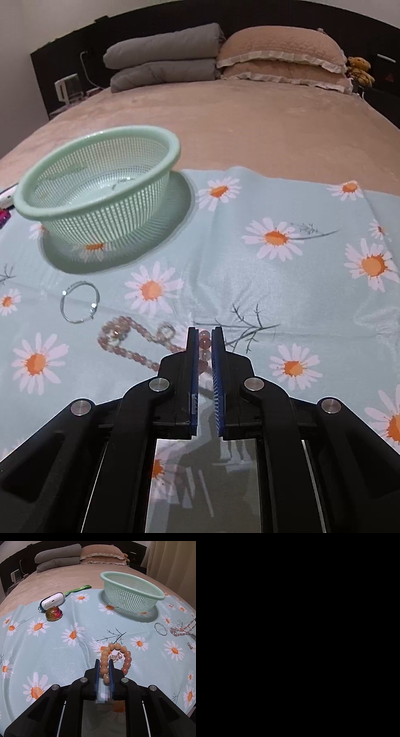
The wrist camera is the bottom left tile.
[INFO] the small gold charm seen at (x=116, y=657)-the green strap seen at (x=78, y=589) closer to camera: The small gold charm.
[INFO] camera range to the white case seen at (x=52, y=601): 9.1 inches.
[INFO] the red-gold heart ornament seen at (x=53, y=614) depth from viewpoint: 8.2 inches.
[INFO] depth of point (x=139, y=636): 7.6 inches.
